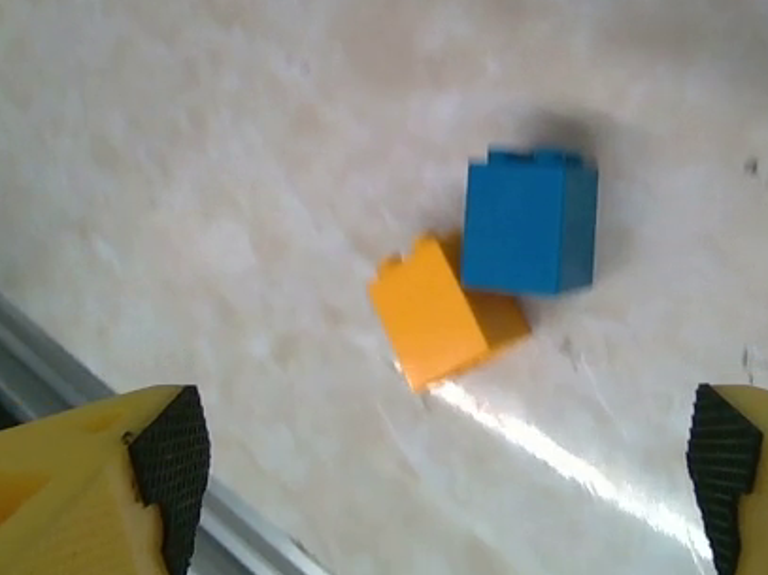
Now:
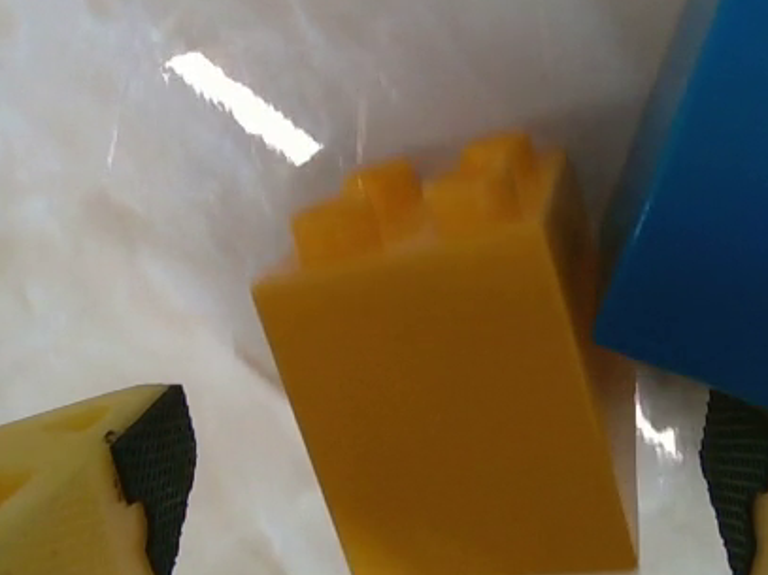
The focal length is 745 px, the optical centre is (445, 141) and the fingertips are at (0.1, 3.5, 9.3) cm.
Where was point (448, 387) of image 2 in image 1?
[424, 306]
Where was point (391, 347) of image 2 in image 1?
[406, 296]
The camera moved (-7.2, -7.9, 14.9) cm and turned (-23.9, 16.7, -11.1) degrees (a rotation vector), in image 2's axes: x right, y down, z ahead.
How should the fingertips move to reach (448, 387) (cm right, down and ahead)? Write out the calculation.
Match in image 1: (424, 306)
Lens distortion: small
With the camera's turn undone = (424, 306) rotated by (23.9, -16.7, 11.1) degrees = (194, -39)
Parallax in y = -39 - 387 = -426 px
Pixels from centre = -39 - 141 = -180 px
Depth = (focal length * move down - pixels from centre * move ahead) / parallax = (745 * (-7.9) - (-180) * 14.9) / (-426) = (-5885.5 - (-2682)) / (-426) = -3203.5 / (-426) = 7.5 cm
Right of the camera = (x - centre x) * depth / focal length = (448 - 445) * 7.5 / 745 = 0.0 cm
Down from the camera = (y - centre y) * depth / focal length = (387 - 141) * 7.5 / 745 = 2.5 cm
Offset = (right, down, depth) - fingertips = (0.0, 2.5, 7.5) - (0.1, 3.5, 9.3) = (-0.1, -1.0, -1.8) cm
Between the fingers? maybe
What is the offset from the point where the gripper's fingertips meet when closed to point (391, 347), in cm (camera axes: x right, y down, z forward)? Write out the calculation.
Match in image 1: (406, 296)
Lens distortion: small
With the camera's turn undone = (406, 296) rotated by (23.9, -16.7, 11.1) degrees = (176, -54)
Parallax in y = -54 - 347 = -401 px
Pixels from centre = -54 - 141 = -195 px
Depth = (focal length * move down - pixels from centre * move ahead) / parallax = (745 * (-7.9) - (-195) * 14.9) / (-401) = (-5885.5 - (-2905.5)) / (-401) = -2980 / (-401) = 7.4 cm
Right of the camera = (x - centre x) * depth / focal length = (391 - 445) * 7.4 / 745 = -0.5 cm
Down from the camera = (y - centre y) * depth / focal length = (347 - 141) * 7.4 / 745 = 2.0 cm
Offset = (right, down, depth) - fingertips = (-0.5, 2.0, 7.4) - (0.1, 3.5, 9.3) = (-0.6, -1.5, -1.9) cm
Between the fingers? no
